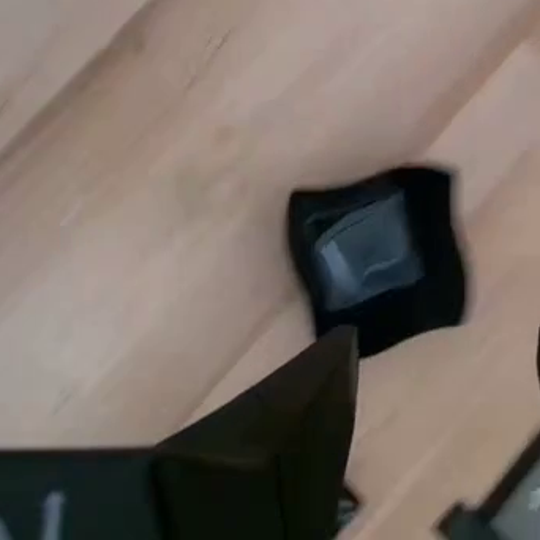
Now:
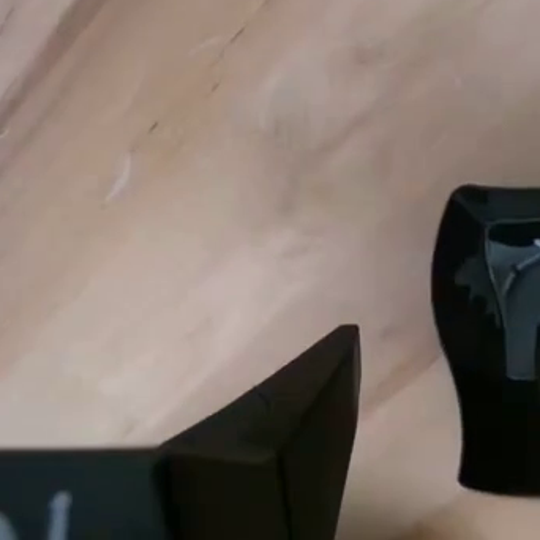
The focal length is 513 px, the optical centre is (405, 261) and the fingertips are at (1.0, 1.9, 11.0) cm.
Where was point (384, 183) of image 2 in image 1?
[244, 199]
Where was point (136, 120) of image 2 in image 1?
[85, 173]
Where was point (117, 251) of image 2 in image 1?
[68, 259]
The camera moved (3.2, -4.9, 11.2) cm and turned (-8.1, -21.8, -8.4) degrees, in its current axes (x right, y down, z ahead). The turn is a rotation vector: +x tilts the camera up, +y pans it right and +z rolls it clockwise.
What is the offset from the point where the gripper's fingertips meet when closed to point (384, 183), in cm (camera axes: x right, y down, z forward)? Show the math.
In image 1: (244, 199)
Lens distortion: small
Without the rotation = (244, 199) rotated by (8.1, 21.8, 8.4) degrees = (458, 119)
Disparity in x = 458 - 384 = 74 px
Pixels from centre = 458 - 405 = 53 px
Depth = (focal length * move right - pixels from centre * move ahead) / disparity = (513 * 3.2 - 53 * 11.2) / 74 = (1641.6 - 593.6) / 74 = 1048 / 74 = 14.2 cm
Right of the camera = (x - centre x) * depth / focal length = (384 - 405) * 14.2 / 513 = -0.6 cm
Down from the camera = (y - centre y) * depth / focal length = (183 - 261) * 14.2 / 513 = -2.2 cm
Offset = (right, down, depth) - fingertips = (-0.6, -2.2, 14.2) - (1.0, 1.9, 11.0) = (-1.6, -4.1, 3.2) cm
Between the fingers? no
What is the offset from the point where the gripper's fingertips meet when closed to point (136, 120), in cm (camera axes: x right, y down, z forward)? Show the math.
In image 1: (85, 173)
Lens distortion: small
Without the rotation = (85, 173) rotated by (8.1, 21.8, 8.4) degrees = (325, 85)
Disparity in x = 325 - 136 = 189 px
Pixels from centre = 325 - 405 = -80 px
Depth = (focal length * move right - pixels from centre * move ahead) / disparity = (513 * 3.2 - (-80) * 11.2) / 189 = (1641.6 - (-896)) / 189 = 2537.6 / 189 = 13.4 cm
Right of the camera = (x - centre x) * depth / focal length = (136 - 405) * 13.4 / 513 = -7.0 cm
Down from the camera = (y - centre y) * depth / focal length = (120 - 261) * 13.4 / 513 = -3.7 cm
Offset = (right, down, depth) - fingertips = (-7.0, -3.7, 13.4) - (1.0, 1.9, 11.0) = (-8.0, -5.6, 2.4) cm
Between the fingers? no
